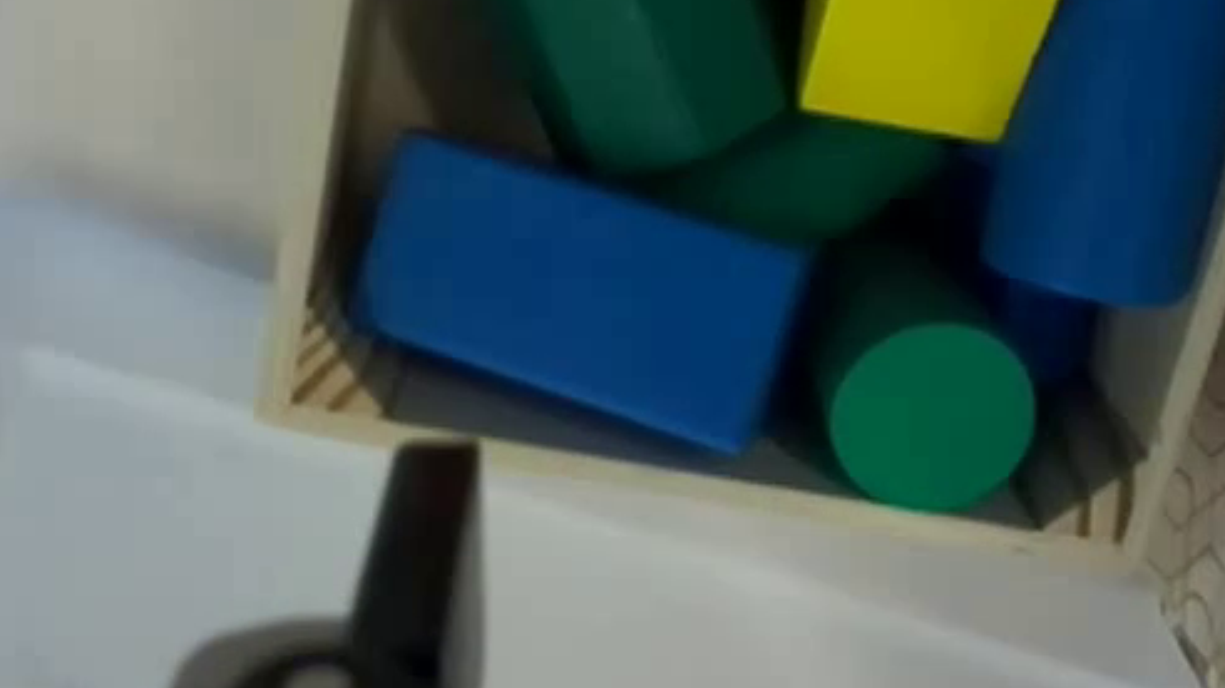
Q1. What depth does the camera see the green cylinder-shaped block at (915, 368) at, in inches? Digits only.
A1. 10.1

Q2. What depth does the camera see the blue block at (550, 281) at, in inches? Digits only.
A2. 9.9

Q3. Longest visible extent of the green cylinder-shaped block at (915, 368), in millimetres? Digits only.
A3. 42

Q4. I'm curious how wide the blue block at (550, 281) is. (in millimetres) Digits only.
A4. 29

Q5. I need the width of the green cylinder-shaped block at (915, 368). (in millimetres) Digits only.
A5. 27

